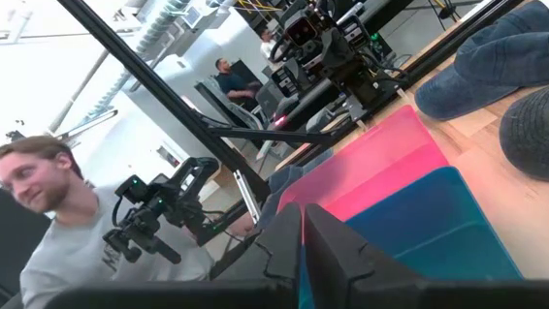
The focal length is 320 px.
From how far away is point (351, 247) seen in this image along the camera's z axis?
71mm

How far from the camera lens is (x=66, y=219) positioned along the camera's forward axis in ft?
2.760

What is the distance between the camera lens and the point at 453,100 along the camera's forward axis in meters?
0.475

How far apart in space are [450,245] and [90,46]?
4.712m

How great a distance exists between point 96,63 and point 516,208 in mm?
4998

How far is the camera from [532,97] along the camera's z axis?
30.8 cm

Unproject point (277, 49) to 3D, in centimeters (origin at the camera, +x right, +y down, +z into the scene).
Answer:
(0.6, -19.4, 58.7)

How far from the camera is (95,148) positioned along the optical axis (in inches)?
195.85

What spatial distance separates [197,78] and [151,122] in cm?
111.5

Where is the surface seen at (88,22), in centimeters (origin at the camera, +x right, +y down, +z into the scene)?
(-42.6, -30.2, 71.9)

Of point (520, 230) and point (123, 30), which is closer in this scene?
point (520, 230)

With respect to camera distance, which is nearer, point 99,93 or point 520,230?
point 520,230

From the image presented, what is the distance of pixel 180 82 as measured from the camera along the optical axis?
497.4cm

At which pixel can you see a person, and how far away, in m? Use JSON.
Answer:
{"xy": [72, 228], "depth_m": 0.837}

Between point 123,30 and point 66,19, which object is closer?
point 66,19

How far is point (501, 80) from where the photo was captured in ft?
1.377

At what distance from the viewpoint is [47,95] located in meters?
3.884

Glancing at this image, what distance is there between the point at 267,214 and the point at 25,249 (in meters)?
2.069
